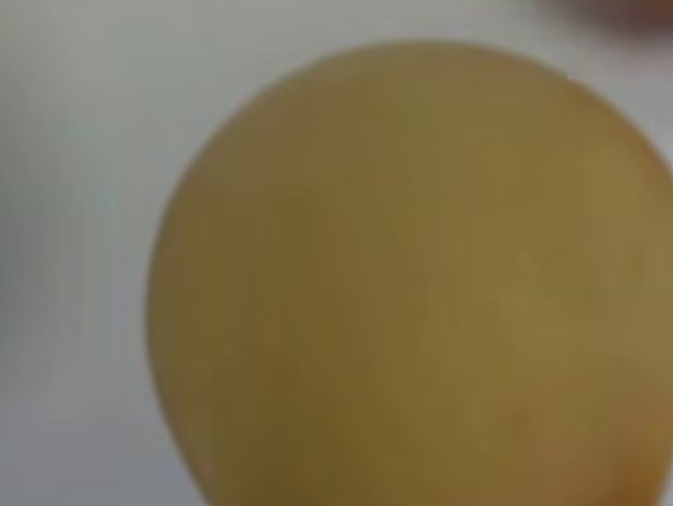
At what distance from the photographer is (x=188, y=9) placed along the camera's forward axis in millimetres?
232

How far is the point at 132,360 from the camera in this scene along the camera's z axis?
0.244 metres

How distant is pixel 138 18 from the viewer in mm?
232

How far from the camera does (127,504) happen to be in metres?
0.248

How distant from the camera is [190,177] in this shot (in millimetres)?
238

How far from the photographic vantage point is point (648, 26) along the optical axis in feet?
0.791

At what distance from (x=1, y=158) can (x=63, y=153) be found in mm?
11

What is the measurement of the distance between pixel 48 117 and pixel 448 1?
2.94 inches

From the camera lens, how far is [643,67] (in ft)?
0.797

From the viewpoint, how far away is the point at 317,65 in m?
0.237

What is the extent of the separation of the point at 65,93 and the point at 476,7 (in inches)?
2.98

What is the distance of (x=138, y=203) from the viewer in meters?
0.238

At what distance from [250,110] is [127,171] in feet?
0.080

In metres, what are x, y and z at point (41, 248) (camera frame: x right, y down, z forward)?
(-0.053, -0.001, 0.238)

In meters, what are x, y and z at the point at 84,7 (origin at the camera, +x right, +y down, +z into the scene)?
(-0.044, -0.043, 0.230)

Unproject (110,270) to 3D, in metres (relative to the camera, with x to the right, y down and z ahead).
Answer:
(-0.041, 0.003, 0.240)
